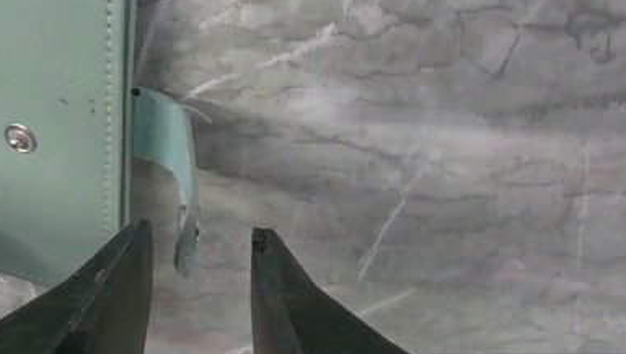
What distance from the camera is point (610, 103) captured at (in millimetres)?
163

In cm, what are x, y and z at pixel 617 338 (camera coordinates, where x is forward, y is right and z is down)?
(20.2, 8.0, 4.3)

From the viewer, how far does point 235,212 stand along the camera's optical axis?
0.652 feet

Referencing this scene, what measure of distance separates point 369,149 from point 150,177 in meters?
0.062

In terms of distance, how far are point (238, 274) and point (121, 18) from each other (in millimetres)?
91

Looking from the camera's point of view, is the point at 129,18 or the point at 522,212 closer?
the point at 129,18

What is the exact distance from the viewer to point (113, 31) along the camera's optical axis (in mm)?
150

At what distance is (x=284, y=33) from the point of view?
0.541ft

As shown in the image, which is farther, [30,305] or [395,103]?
[395,103]

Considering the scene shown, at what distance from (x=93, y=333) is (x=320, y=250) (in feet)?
0.393

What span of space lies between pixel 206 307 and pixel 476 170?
9.6cm

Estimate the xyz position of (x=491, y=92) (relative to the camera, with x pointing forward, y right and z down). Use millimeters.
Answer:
(166, 40, -19)

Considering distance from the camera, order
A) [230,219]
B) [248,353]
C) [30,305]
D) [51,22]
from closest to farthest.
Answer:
[30,305] < [51,22] < [230,219] < [248,353]

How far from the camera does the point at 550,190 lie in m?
0.178

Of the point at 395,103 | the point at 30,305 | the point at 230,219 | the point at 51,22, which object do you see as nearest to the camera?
the point at 30,305

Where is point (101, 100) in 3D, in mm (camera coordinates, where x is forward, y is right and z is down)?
(162, -50, -18)

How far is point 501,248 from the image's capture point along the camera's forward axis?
19.1cm

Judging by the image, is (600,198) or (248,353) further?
(248,353)

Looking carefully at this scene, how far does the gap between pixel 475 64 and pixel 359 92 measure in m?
0.027

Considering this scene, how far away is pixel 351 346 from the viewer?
0.084 m

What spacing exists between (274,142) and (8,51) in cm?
6.9

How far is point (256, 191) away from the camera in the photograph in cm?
19.3

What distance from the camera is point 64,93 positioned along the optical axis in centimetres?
16.2
